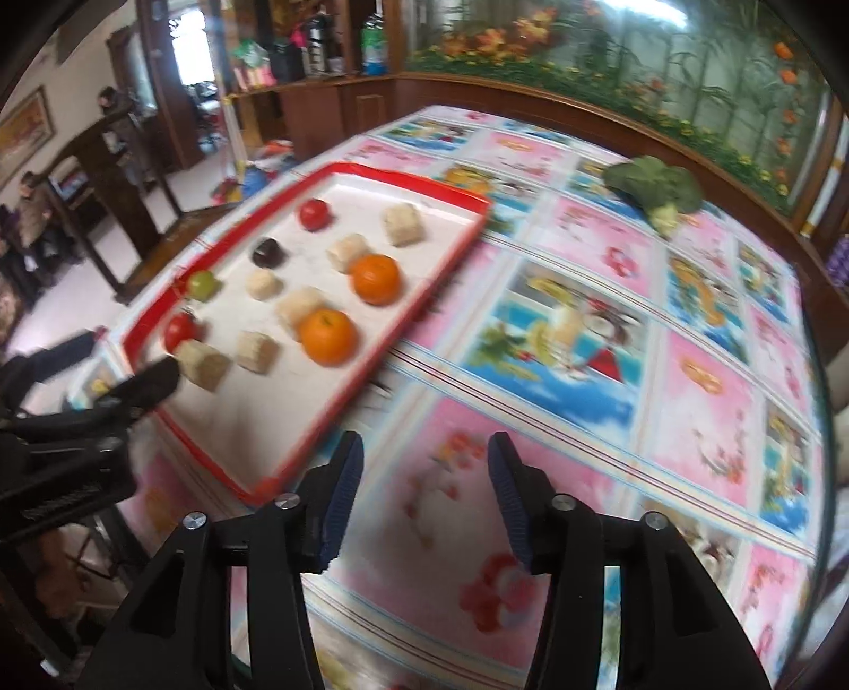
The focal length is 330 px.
Now determine: the red tomato at x=313, y=214 or the orange at x=328, y=334, which is farther from the camera? Answer: the red tomato
Verify: width of the orange at x=328, y=334 > 0.02 m? True or false? Answer: true
Of the two, the green vegetable at x=664, y=190 and the red-rimmed white tray, which one is farther back? Answer: the green vegetable
